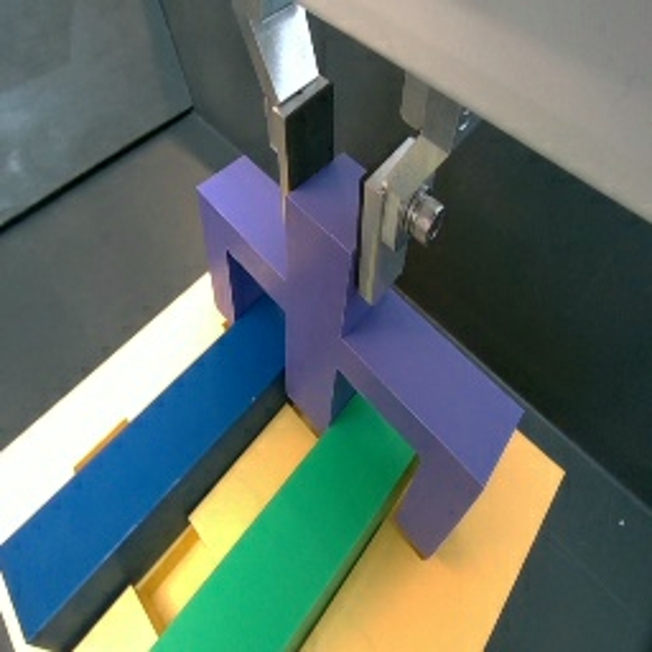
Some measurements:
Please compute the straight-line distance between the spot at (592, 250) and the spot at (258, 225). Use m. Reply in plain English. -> It comes to 0.196 meters.
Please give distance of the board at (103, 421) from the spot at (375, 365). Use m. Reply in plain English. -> 0.167 meters or so.
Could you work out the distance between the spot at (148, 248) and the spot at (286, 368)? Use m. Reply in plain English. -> I'd say 0.224 meters.
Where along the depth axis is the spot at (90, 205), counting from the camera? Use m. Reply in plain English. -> Its depth is about 0.397 meters.
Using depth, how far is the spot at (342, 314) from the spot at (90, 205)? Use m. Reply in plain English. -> Looks like 0.355 meters.
